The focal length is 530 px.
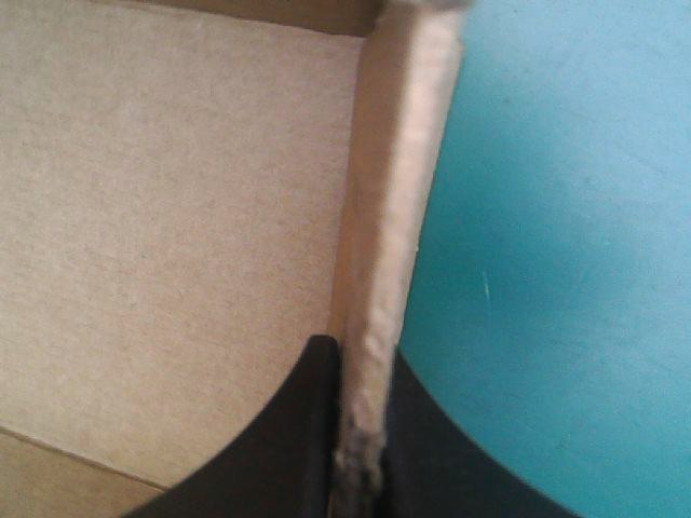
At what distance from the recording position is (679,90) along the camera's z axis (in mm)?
139

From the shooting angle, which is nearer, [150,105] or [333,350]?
[333,350]

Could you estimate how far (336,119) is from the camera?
0.158 meters

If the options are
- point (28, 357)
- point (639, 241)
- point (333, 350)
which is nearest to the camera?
point (333, 350)

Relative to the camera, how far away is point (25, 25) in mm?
174

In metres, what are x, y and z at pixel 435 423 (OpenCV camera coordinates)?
(0.014, 0.029, 0.083)

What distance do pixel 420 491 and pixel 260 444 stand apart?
24 mm

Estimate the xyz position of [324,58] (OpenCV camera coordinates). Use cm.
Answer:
(-0.6, -5.1, 15.4)

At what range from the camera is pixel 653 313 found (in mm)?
152

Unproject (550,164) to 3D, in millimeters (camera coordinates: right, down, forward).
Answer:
(58, -20, 151)

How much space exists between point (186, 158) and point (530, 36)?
108 millimetres

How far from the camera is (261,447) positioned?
75 mm

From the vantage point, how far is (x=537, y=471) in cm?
17.2

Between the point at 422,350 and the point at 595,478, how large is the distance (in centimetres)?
6.5

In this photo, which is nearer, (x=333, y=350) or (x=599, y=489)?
(x=333, y=350)

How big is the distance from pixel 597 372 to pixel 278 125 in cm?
12.1

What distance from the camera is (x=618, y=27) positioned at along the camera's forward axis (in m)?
0.139

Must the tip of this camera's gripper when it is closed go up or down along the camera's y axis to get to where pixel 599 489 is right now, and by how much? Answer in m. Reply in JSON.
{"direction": "down", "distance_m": 0.047}

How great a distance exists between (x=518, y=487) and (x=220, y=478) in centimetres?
3.7

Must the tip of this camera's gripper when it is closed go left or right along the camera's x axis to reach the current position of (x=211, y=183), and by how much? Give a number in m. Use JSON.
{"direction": "left", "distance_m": 0.044}

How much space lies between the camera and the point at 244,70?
16.0 cm

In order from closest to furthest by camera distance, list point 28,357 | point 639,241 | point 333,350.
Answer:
1. point 333,350
2. point 639,241
3. point 28,357

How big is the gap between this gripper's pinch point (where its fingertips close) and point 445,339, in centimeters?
5.7

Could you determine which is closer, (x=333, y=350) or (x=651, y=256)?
(x=333, y=350)

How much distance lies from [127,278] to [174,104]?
2.49 inches

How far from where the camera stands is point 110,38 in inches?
6.61

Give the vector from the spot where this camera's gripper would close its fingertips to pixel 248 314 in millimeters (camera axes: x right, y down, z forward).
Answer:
(-33, -5, 56)
